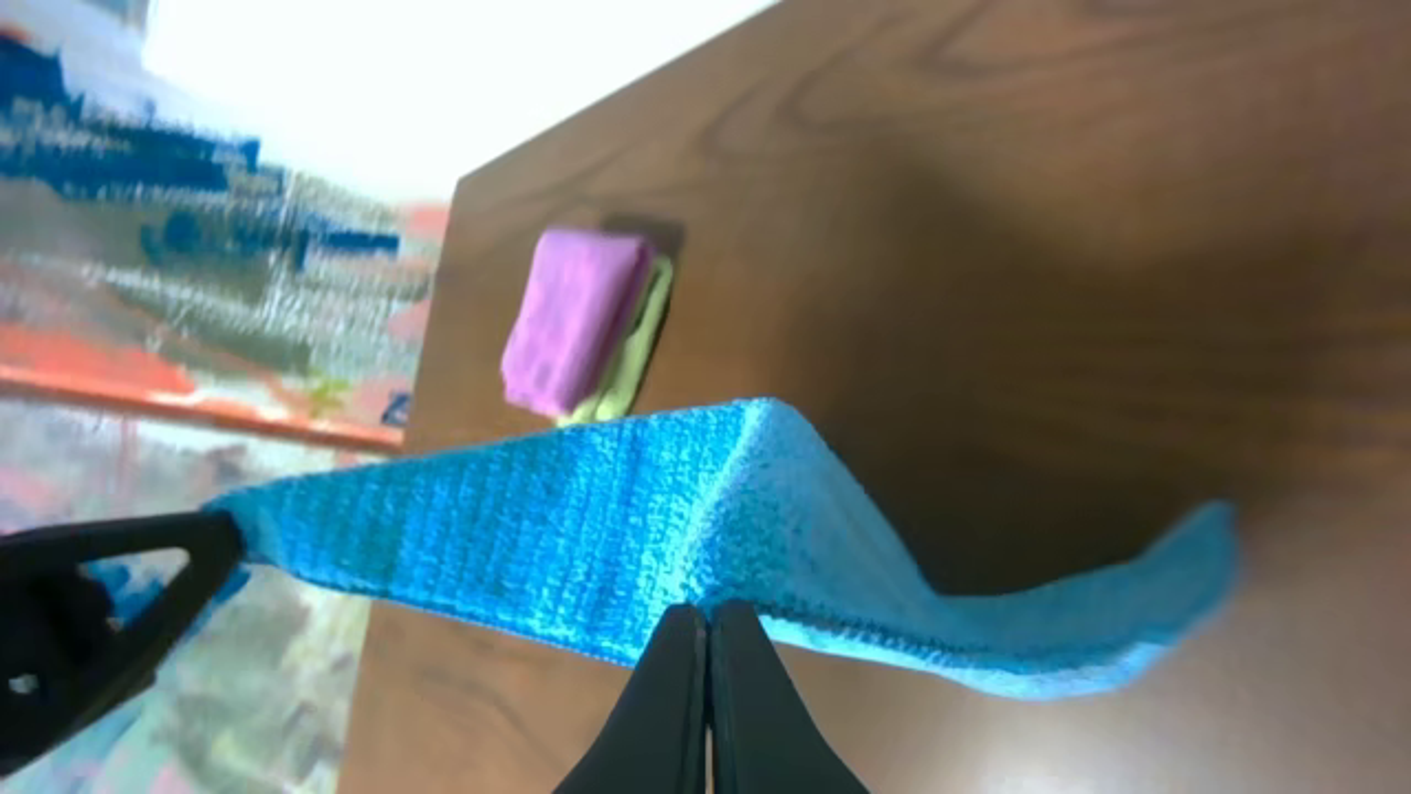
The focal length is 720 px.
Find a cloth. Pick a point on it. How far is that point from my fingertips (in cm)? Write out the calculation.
Where the fingertips would meet: pixel (697, 656), depth ≈ 9.5 cm
Cloth: pixel (589, 272), depth ≈ 55.5 cm
Forward = object depth - fingertip depth = 55.5 - 9.5 = 46.0 cm
Right of the fingertips ≈ -8.4 cm
Down from the fingertips ≈ -12.9 cm
Total distance = √(forward² + right² + down²) = √(46.0² + (-8.4)² + (-12.9)²) = 48.5 cm
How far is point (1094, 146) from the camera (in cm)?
34.5
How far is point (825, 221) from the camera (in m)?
0.463
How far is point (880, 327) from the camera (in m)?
0.416
